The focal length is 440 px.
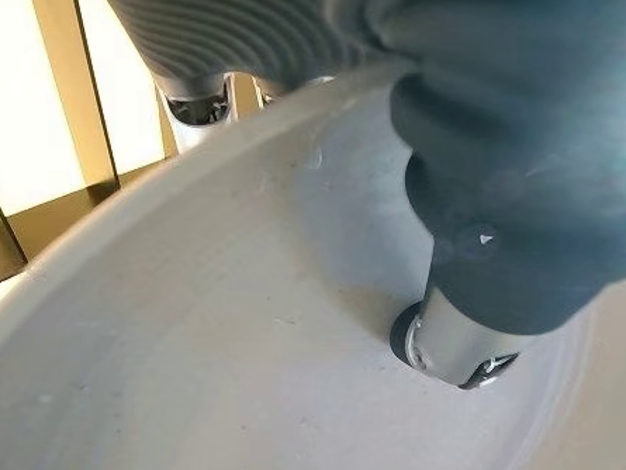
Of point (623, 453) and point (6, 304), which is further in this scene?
point (623, 453)

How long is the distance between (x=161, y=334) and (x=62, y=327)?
2.0cm

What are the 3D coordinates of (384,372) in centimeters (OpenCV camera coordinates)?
(2.2, 4.3, 13.2)

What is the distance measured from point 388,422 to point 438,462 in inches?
1.41

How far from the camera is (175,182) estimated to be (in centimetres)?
6.9

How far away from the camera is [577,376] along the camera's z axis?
164mm

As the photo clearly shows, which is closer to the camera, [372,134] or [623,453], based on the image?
[372,134]

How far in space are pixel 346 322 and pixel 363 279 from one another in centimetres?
1.5

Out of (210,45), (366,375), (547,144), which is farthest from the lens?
(366,375)

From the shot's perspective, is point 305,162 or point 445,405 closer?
point 305,162

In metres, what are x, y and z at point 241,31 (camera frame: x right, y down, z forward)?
(-0.013, -0.036, 0.085)

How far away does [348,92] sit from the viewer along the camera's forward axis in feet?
0.239

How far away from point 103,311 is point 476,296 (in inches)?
2.69

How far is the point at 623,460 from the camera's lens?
6.43 inches

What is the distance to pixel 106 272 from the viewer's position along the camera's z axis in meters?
0.072

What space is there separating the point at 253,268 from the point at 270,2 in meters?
0.047

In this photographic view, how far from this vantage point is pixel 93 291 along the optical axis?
0.236 ft

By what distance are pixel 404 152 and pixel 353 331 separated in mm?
54

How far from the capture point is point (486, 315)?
0.281ft

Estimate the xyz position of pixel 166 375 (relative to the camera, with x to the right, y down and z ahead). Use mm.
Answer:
(-32, 31, 95)

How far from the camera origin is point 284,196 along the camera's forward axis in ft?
0.273

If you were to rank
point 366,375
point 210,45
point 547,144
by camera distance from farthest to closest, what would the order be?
point 366,375, point 210,45, point 547,144

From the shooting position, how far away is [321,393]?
0.127 meters
